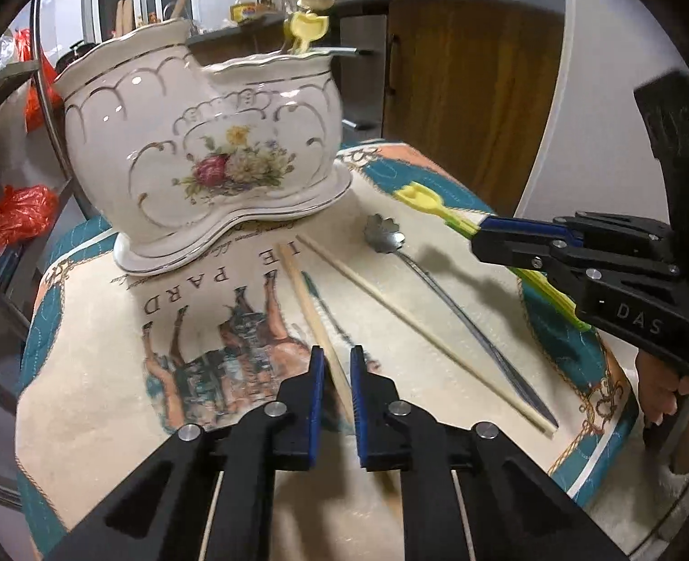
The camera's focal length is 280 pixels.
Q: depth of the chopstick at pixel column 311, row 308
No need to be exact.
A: 0.15 metres
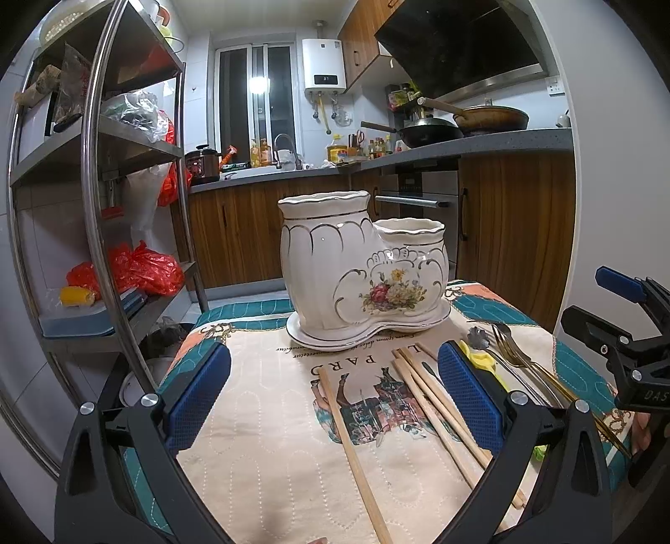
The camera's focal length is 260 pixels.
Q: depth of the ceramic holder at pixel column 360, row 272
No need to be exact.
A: 0.21 metres
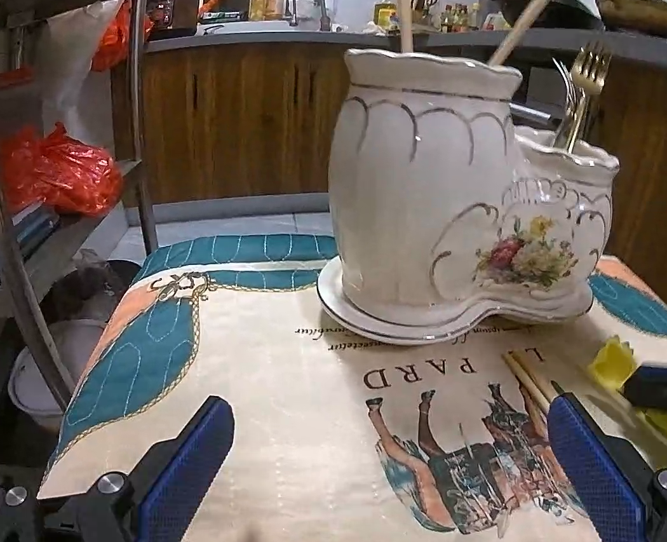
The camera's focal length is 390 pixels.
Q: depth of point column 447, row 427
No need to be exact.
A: 0.16 metres
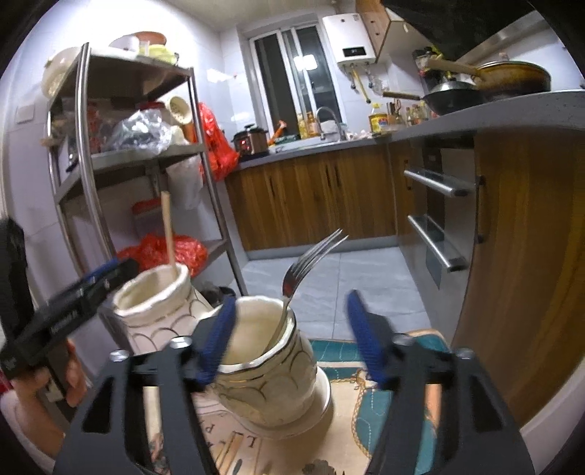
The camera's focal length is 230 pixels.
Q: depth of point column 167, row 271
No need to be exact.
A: 0.19 metres
